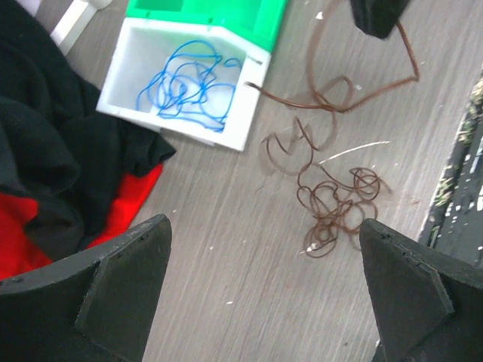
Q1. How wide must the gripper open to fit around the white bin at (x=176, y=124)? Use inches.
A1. 4.6 in

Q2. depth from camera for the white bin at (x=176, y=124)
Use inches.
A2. Its depth is about 13.9 in.

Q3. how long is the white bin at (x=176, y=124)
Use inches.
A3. About 7.3 in.

